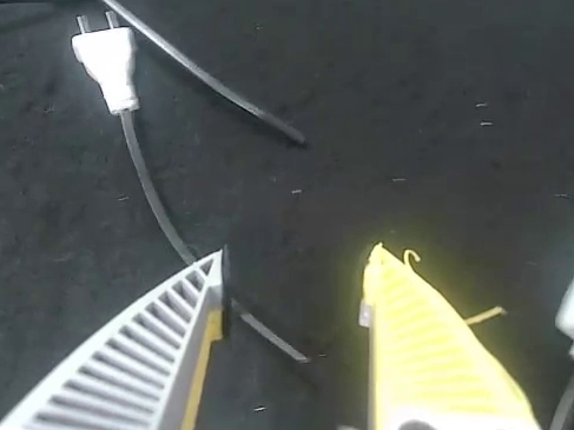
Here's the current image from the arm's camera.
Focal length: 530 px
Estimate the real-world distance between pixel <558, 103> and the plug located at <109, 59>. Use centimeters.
About 20.5 cm
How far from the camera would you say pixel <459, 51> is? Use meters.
About 0.259 m
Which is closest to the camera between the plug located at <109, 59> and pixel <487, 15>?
The plug located at <109, 59>
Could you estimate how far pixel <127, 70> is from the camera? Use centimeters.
About 22.4 cm
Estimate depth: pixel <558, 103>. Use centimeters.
About 25.2 cm
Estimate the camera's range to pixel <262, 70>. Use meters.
About 0.241 m
